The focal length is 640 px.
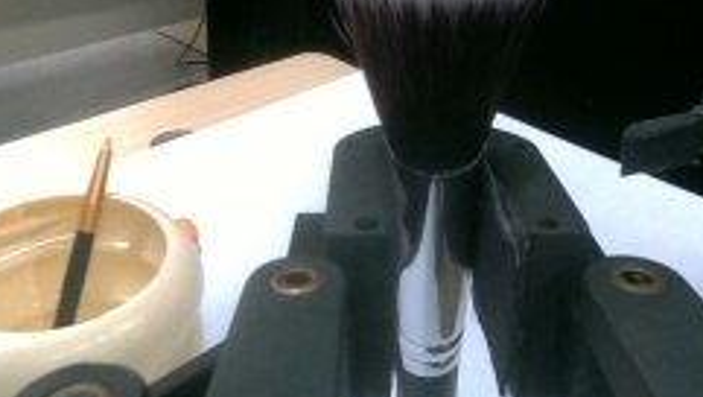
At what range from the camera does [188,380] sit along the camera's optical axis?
0.233 feet

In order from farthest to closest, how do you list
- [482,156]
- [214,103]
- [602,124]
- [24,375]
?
[602,124]
[214,103]
[24,375]
[482,156]

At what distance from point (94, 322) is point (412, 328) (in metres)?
0.151

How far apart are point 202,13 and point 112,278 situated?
1814 millimetres

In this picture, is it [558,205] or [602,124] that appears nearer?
[558,205]

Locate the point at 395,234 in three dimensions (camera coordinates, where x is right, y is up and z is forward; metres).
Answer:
(0.005, -0.004, 0.077)

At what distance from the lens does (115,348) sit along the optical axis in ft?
0.713

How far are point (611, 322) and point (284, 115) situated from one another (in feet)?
1.668

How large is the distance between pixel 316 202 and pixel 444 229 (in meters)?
0.366

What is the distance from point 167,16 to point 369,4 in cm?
193.2

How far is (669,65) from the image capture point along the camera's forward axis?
1.024 meters

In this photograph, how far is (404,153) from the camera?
0.086 metres

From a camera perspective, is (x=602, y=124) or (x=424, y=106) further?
(x=602, y=124)

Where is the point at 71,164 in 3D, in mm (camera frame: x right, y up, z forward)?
(-216, 27, 495)

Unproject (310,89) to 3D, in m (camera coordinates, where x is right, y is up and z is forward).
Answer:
(-0.042, 0.114, 0.653)

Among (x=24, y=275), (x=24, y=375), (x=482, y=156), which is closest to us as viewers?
(x=482, y=156)

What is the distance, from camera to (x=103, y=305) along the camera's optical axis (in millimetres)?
283

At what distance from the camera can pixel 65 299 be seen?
0.855ft

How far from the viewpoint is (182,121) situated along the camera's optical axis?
56.7 centimetres

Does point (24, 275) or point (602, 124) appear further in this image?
point (602, 124)

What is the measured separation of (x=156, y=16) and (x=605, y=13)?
127.8cm

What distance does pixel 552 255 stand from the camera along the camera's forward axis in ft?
0.243

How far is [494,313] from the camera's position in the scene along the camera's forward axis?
0.088 metres
